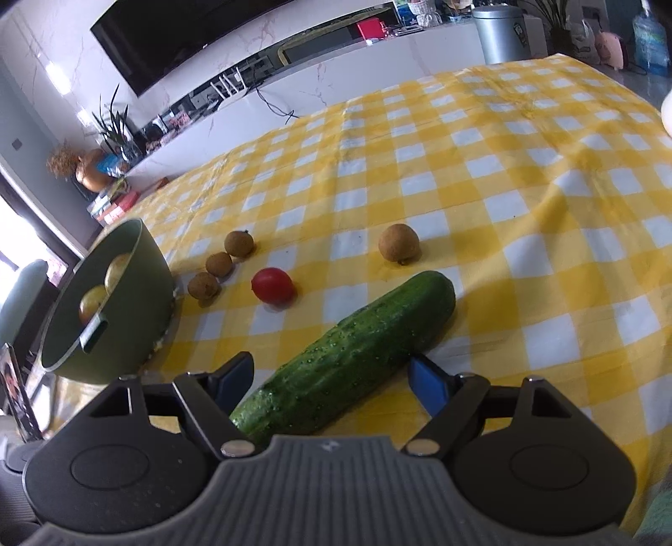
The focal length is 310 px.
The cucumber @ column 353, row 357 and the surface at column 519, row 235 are 14 centimeters apart.
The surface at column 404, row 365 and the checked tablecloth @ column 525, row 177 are 18 centimeters apart.
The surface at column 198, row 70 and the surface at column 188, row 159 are 60 centimeters apart.
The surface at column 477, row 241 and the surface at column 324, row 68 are 158 centimeters apart.
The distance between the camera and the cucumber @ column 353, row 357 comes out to 13 centimeters.
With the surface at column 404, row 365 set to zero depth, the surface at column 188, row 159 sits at 161 centimeters.
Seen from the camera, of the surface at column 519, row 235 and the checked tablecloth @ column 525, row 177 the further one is the checked tablecloth @ column 525, row 177.
